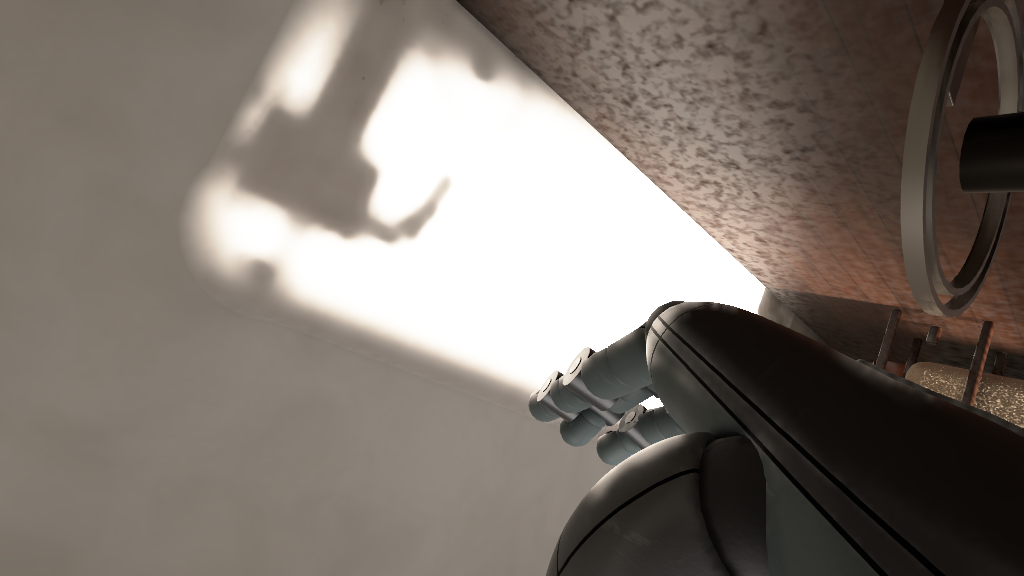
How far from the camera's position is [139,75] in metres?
1.18

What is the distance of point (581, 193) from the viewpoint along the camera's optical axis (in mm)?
2062

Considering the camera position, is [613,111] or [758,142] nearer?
[758,142]

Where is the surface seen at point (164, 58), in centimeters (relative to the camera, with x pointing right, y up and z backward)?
(-87.7, 57.9, -120.2)

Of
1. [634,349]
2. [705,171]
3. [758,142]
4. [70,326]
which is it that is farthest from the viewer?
[705,171]

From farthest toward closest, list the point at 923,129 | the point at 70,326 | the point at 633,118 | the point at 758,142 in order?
the point at 633,118 > the point at 758,142 > the point at 70,326 > the point at 923,129

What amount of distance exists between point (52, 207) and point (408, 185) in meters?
0.89

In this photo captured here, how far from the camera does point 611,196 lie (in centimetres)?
216.8

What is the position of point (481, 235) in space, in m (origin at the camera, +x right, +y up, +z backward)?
(-0.115, 0.198, -1.800)

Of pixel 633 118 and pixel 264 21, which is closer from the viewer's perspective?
pixel 264 21

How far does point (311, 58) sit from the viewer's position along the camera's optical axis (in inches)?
54.85

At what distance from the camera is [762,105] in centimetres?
151.7

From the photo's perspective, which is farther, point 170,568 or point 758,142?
point 758,142

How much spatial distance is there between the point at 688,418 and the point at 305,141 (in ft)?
5.03

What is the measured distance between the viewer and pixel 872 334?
10.213 ft

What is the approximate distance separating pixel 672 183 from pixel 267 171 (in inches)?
67.43

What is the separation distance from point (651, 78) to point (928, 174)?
3.981 feet

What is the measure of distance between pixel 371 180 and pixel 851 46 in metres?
1.37

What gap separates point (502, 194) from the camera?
1.83m

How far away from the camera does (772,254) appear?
8.385ft

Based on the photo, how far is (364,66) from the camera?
1481 millimetres

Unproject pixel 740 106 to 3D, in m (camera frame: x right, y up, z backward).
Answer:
(0.749, 0.595, -1.563)

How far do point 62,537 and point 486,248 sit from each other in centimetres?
143.9
